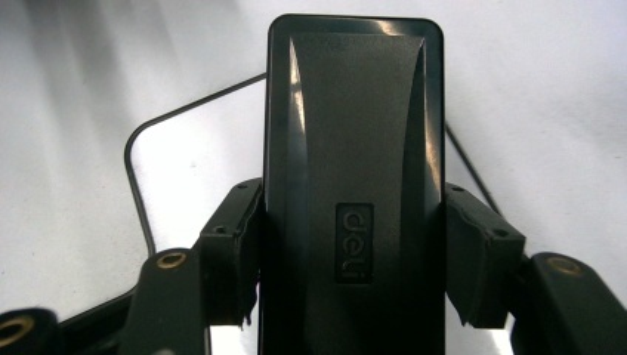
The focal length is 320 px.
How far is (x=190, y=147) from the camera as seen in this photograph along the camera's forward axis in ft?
0.555

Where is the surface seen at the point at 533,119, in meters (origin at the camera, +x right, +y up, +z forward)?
(0.116, 0.031, 0.168)

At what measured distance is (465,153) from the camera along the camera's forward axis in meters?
0.161

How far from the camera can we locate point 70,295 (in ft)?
0.509

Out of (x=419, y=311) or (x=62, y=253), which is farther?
(x=62, y=253)

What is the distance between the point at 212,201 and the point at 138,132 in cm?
6.0

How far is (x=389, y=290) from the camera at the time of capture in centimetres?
7.4

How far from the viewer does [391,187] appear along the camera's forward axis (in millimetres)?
77

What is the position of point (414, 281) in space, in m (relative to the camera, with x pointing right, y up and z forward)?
(0.024, -0.024, 0.075)

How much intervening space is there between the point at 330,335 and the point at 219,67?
0.525 feet

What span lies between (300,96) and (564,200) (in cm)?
15.1

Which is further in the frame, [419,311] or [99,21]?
[99,21]

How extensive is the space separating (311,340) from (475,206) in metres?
0.050

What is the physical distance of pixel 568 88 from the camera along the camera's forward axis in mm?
171

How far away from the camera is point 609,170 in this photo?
15.9 centimetres

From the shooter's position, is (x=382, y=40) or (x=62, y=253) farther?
(x=62, y=253)

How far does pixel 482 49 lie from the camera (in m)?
0.180
